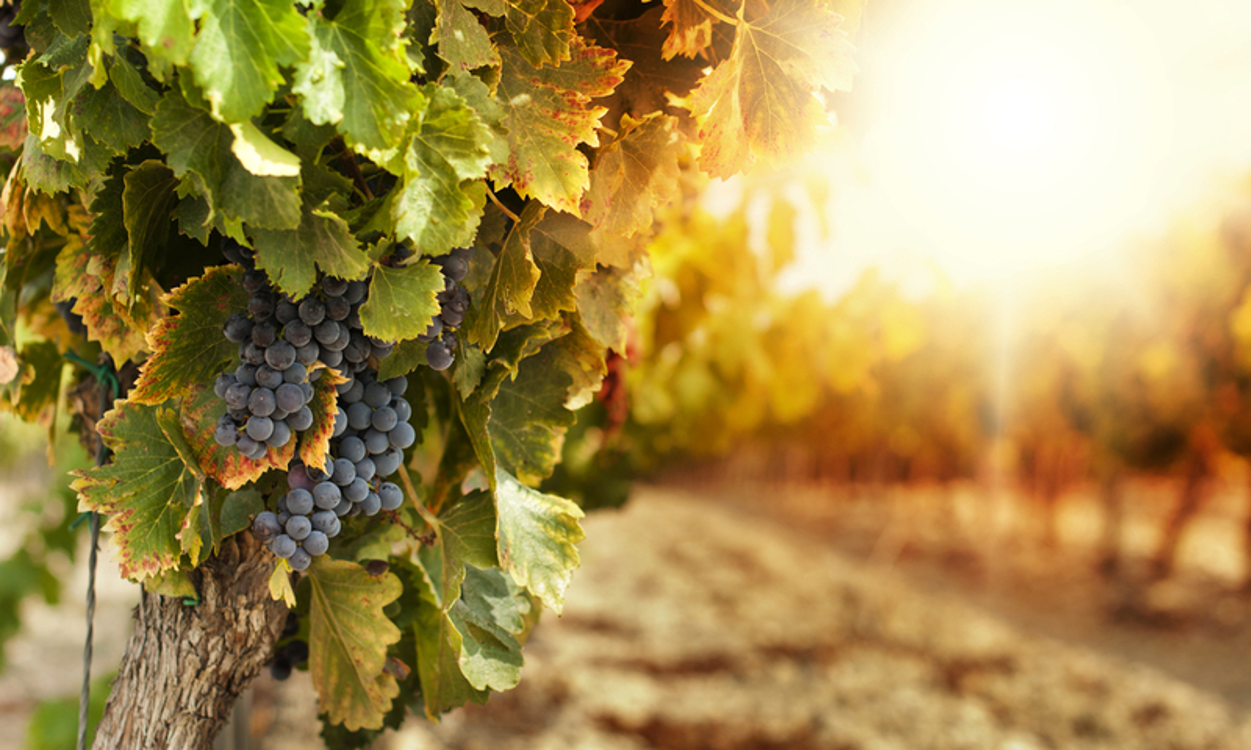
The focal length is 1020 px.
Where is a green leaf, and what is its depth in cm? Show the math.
Location: (141, 489)
Opposite edges: (127, 400), (152, 574)
Apparent size = √((152 − 127)² + (574 − 400)²) = 176 px
True size ≈ 8.7 cm
Depth = focal length × true size / apparent size = 1020 × 8.7 / 176 = 50.4 cm
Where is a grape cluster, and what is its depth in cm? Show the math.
Location: (448, 310)
Opposite edges: (437, 369), (460, 249)
Apparent size = √((460 − 437)² + (369 − 249)²) = 122 px
True size ≈ 6.2 cm
Depth = focal length × true size / apparent size = 1020 × 6.2 / 122 = 51.8 cm
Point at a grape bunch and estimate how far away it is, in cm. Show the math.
Location: (266, 372)
Opposite edges: (258, 458), (268, 277)
Apparent size = √((268 − 258)² + (458 − 277)²) = 181 px
True size ≈ 8.6 cm
Depth = focal length × true size / apparent size = 1020 × 8.6 / 181 = 48.5 cm
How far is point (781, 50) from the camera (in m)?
0.521
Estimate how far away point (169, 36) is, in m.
0.391
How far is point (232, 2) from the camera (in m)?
0.403
